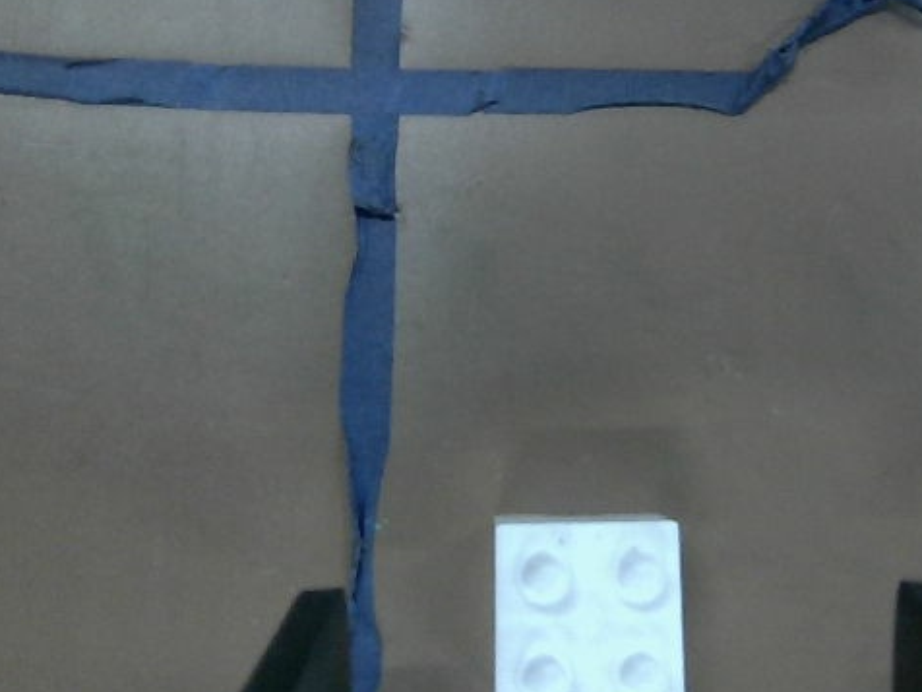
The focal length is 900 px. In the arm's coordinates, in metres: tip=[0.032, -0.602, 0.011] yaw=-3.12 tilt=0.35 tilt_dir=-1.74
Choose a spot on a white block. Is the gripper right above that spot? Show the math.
White block: at (587, 588)
Spot straight below the gripper: (616, 607)
Gap right in the picture: about -0.006 m
Gap up in the picture: about 0.004 m
Picture right, in the arm's axes = (cos(yaw), sin(yaw)) = (cos(-3.12), sin(-3.12)) = (-1.000, -0.022)
Picture up, in the arm's axes = (-sin(yaw), cos(yaw)) = (0.022, -1.000)
Move = gap right * picture right + gap up * picture up = -0.006 * (-1.000, -0.022) + 0.004 * (0.022, -1.000) = (0.006, -0.004) m
New position = tip + move = (0.032, -0.602) + (0.006, -0.004) = (0.038, -0.606) m
Length of the move = sqrt(0.006^2 + (-0.004)^2) = 0.007 m
Lined up (within 0.02 m)? 0.007 < 0.02, so yes
